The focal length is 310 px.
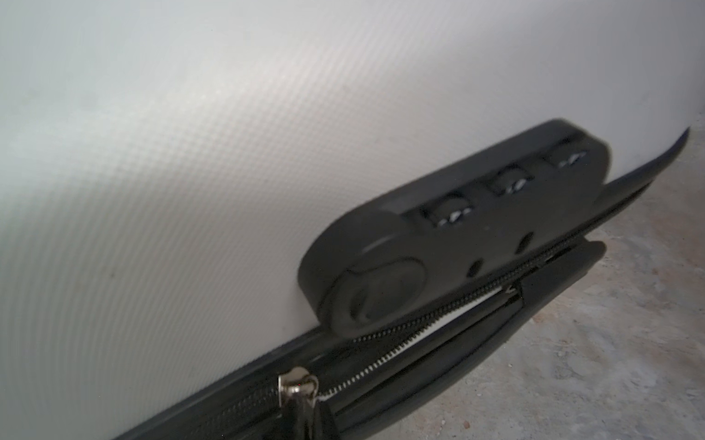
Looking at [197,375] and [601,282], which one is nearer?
[197,375]

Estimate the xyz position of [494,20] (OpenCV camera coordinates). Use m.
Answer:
(0.028, -0.038, 0.071)

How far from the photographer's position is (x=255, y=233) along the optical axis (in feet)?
0.202

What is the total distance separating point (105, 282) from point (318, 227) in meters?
0.043

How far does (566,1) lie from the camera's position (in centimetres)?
8.0

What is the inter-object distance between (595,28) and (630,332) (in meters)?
0.206

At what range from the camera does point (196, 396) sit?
0.078 m

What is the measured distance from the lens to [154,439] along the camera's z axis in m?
0.075

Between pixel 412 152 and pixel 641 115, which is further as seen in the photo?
pixel 641 115

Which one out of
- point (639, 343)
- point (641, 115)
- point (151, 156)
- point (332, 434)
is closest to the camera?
point (151, 156)

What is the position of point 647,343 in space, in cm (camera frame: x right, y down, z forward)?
(17.5, 7.1, 21.7)

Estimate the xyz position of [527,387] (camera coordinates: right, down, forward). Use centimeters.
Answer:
(10.1, 9.3, 19.8)

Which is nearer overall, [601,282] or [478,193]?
[478,193]

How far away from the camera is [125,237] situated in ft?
0.156

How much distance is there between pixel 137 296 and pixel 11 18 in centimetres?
4.6

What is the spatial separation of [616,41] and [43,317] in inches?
5.65

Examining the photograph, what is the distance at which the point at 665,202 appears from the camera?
294mm

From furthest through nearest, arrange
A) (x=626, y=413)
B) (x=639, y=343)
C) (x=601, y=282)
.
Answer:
(x=601, y=282) → (x=639, y=343) → (x=626, y=413)

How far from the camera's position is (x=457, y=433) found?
18.1cm

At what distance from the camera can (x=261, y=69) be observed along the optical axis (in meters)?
0.050

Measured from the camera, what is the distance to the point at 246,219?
58mm

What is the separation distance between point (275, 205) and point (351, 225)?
1.8cm

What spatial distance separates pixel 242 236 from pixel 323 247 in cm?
1.9
